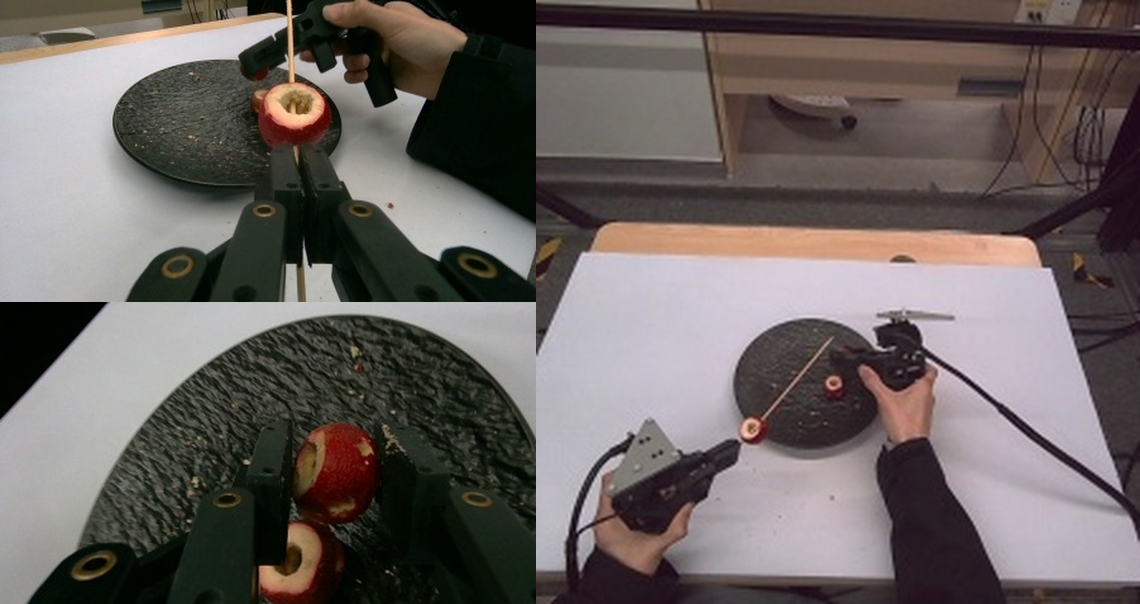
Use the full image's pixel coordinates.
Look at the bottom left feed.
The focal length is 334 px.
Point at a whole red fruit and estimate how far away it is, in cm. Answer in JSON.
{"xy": [339, 475], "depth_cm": 8.7}
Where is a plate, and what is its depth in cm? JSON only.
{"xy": [446, 399], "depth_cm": 12.4}
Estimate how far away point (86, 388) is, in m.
0.327
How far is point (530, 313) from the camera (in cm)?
14.9
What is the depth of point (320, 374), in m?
0.168
